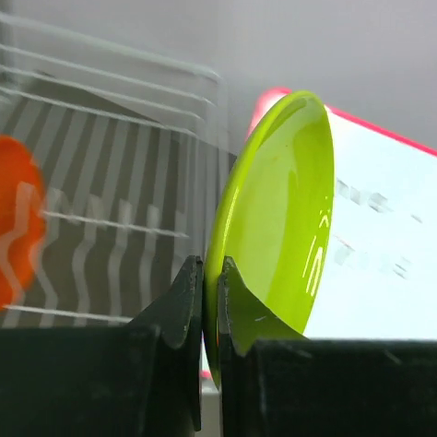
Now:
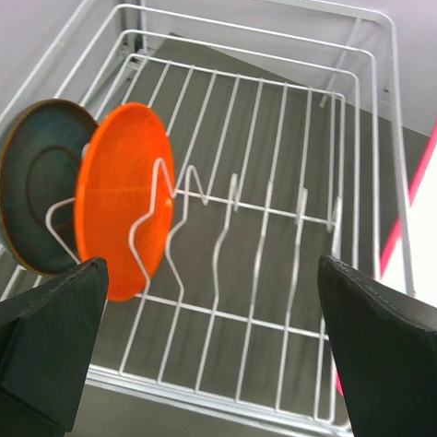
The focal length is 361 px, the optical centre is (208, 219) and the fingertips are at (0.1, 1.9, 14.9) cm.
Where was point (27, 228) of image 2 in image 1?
out of view
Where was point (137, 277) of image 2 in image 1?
[5, 289]
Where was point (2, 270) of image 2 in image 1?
out of view
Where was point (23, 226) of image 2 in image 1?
out of view
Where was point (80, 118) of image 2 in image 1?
out of view
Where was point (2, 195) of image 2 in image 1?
out of view
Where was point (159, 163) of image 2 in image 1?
[29, 189]
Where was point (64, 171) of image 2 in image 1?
out of view
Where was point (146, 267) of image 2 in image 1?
[15, 280]
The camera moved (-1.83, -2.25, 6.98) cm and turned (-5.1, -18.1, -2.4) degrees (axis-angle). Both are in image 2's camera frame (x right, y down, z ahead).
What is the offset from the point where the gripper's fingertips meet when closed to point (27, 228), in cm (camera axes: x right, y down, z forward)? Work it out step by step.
In image 1: out of view, so can't triangulate
Depth ≈ 25.9 cm
Right of the camera = (x − centre x) × depth ÷ focal length = (27 − 208) × 25.9 ÷ 361 = -13.0 cm
Down from the camera = (y − centre y) × depth ÷ focal length = (228 − 219) × 25.9 ÷ 361 = 0.6 cm
Offset = (right, down, depth) − fingertips = (-13.0, 0.6, 25.9) − (0.1, 1.9, 14.9) = (-13.1, -1.3, 11.0) cm
Between the fingers? no
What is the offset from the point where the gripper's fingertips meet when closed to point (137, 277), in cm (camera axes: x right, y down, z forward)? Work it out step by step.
In image 1: (5, 289)
Lens distortion: small
Corrected for the turn = (5, 289) rotated by (5.1, 18.1, 2.4) degrees = (136, 245)
Shift in y = 245 − 277 = -32 px
Pixels from centre = 245 − 219 = 26 px
Depth = (focal length × move down − pixels from centre × move ahead) ÷ shift = (361 × (-2.25) − 26 × 6.98) ÷ (-32) = (-812.25 − 181.48) ÷ (-32) = -993.73 ÷ (-32) = 31.1 cm
Right of the camera = (x − centre x) × depth ÷ focal length = (137 − 208) × 31.1 ÷ 361 = -6.1 cm
Down from the camera = (y − centre y) × depth ÷ focal length = (277 − 219) × 31.1 ÷ 361 = 5.0 cm
Offset = (right, down, depth) − fingertips = (-6.1, 5.0, 31.1) − (0.1, 1.9, 14.9) = (-6.2, 3.1, 16.2) cm
Between the fingers? no
